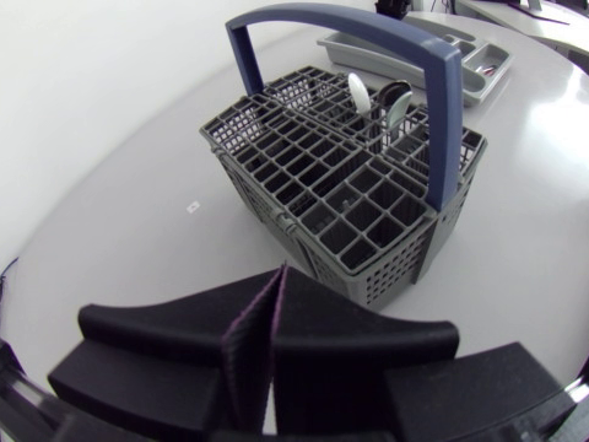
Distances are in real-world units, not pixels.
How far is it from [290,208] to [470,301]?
18.7 centimetres

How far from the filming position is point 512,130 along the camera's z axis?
12.11 inches

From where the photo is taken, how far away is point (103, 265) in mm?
349

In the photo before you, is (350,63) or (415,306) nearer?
(415,306)

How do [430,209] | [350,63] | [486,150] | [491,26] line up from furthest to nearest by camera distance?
[491,26] > [350,63] > [486,150] > [430,209]

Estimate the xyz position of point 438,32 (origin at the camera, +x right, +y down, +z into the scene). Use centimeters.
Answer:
(34.8, -44.7, 48.9)

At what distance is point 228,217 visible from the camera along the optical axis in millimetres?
341

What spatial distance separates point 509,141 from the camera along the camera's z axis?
0.979 feet

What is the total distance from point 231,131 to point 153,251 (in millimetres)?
205

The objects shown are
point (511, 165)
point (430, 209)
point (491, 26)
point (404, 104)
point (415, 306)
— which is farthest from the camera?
point (491, 26)

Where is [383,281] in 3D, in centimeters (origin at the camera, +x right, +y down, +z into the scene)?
(5.8, 4.0, 17.3)

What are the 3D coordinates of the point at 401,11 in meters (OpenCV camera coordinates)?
(0.178, -0.344, 0.340)

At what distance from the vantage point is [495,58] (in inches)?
16.38

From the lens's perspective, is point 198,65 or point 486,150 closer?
point 486,150

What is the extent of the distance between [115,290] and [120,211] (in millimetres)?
154

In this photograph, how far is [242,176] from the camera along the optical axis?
0.20 m

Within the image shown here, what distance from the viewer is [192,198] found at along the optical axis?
380 mm

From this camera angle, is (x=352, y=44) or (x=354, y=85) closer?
(x=354, y=85)

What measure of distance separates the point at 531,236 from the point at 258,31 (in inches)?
31.68

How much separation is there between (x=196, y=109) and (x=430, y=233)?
1.806 feet

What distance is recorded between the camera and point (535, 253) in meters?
0.21

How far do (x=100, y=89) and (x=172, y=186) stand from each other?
0.35 m

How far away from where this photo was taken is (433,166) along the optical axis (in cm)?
12.3
